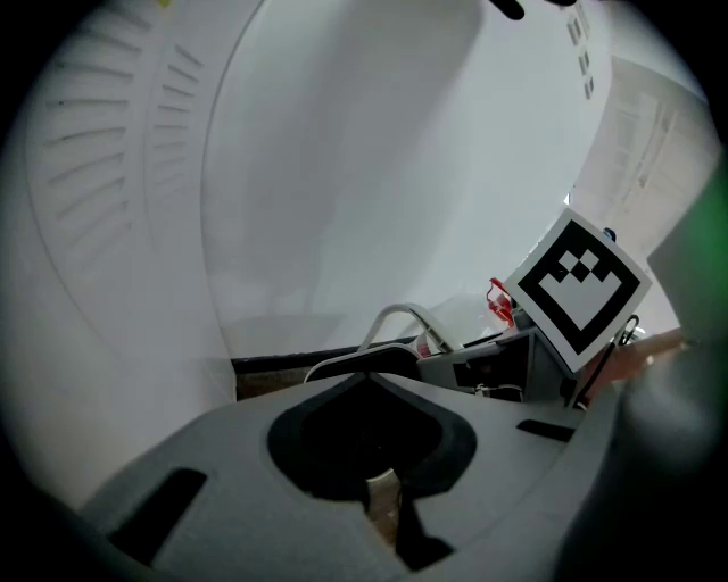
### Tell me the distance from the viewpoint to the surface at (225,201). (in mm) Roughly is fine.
around 166 mm

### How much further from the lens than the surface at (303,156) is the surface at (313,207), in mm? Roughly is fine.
around 51 mm

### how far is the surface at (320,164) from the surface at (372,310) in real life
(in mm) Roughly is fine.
around 364 mm

